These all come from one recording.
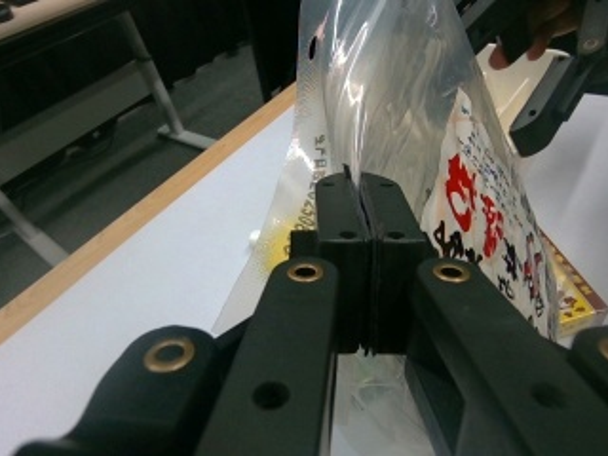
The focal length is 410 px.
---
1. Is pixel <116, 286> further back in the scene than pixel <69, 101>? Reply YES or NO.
NO.
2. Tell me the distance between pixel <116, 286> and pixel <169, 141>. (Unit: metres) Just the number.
1.73
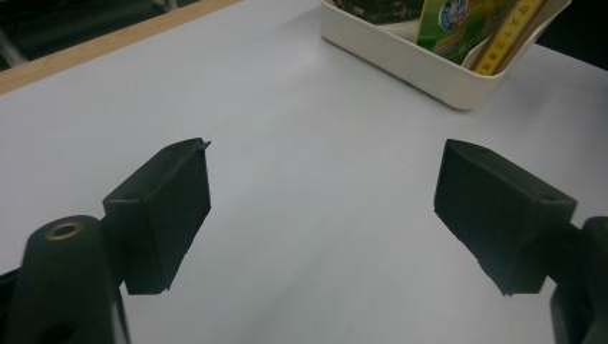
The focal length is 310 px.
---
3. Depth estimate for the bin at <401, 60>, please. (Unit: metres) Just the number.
0.34
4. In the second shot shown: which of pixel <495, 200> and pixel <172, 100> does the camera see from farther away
pixel <172, 100>
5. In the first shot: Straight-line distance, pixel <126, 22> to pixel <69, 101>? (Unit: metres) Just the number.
0.39
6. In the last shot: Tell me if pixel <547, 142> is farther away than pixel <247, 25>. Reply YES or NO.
NO.
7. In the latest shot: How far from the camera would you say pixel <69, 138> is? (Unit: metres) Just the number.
0.27
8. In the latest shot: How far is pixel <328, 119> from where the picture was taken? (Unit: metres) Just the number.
0.31
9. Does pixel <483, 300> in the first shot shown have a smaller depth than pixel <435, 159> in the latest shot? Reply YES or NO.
YES.
